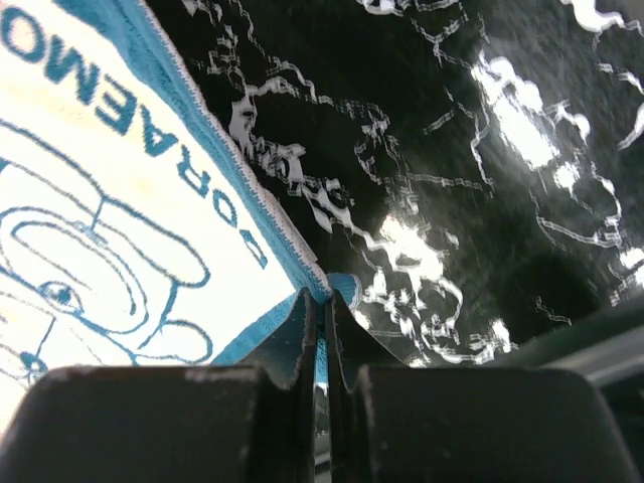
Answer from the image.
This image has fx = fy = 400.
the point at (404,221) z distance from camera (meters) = 0.213
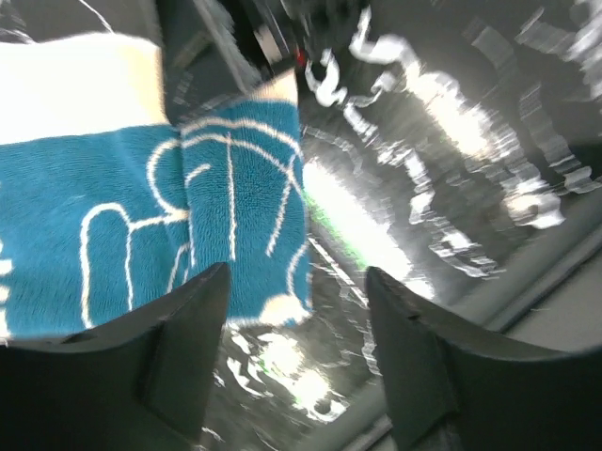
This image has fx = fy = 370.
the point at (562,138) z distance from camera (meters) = 0.256
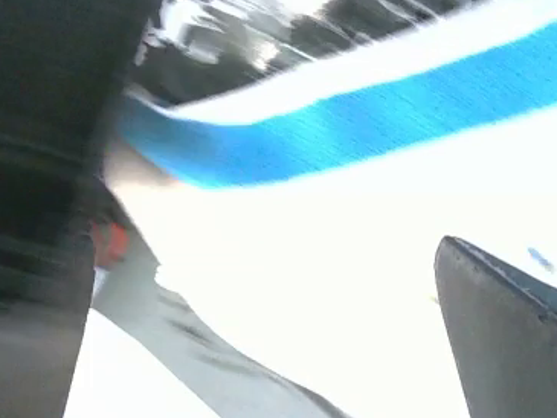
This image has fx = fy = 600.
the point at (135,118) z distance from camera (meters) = 0.324
